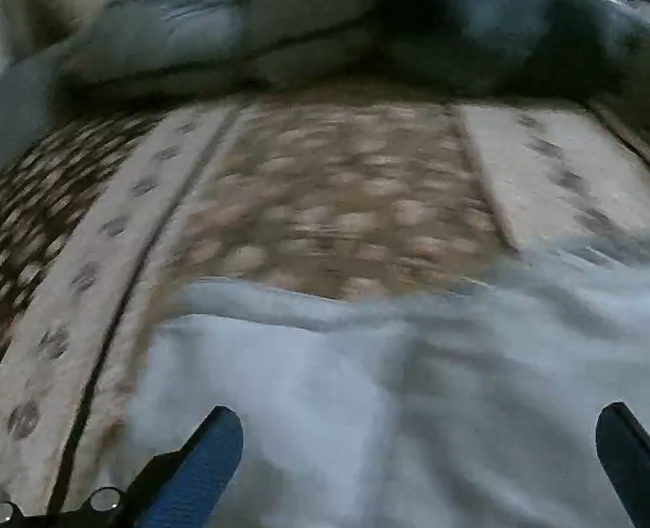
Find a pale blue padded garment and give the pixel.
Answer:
(417,417)

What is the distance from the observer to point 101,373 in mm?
383

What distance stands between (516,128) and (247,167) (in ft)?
1.513

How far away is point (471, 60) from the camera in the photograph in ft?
2.465

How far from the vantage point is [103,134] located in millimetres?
899

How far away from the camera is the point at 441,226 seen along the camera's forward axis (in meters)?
0.480

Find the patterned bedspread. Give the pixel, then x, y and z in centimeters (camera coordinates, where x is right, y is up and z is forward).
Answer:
(333, 194), at (0.9, 8.9, 55.6)

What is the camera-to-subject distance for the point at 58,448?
32.1 cm

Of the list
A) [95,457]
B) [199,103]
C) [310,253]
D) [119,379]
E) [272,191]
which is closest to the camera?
[95,457]

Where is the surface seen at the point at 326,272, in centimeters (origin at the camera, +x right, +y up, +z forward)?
(0.1, -0.8, 44.2)

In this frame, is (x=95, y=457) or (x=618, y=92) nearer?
(x=95, y=457)

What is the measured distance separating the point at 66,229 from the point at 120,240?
0.479 ft

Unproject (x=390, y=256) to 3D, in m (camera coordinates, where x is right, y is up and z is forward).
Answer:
(0.067, 0.008, 0.450)

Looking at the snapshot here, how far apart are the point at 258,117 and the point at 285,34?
23.4 centimetres

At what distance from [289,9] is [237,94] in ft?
0.744

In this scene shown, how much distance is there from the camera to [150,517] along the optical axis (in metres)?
0.069

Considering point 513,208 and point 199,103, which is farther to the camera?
point 199,103

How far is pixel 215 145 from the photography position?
74.2 cm

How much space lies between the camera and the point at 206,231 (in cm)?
53.6
